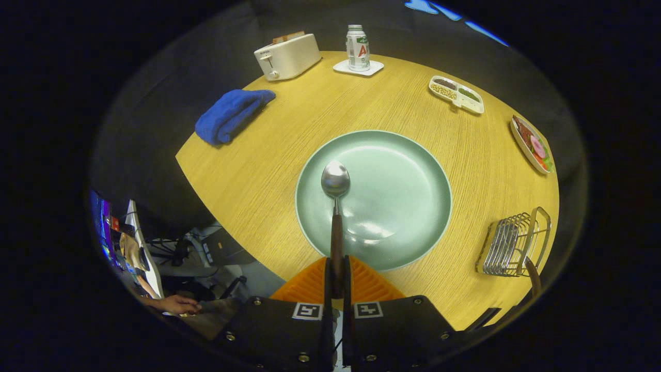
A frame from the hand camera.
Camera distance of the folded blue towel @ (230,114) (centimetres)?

28.8 centimetres

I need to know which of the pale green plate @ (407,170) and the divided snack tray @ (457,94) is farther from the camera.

the divided snack tray

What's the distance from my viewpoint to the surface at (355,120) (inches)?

11.5 inches

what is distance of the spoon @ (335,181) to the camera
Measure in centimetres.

22.4 centimetres

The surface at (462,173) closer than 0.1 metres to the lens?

nope

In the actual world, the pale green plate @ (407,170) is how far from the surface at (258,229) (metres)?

0.245 metres

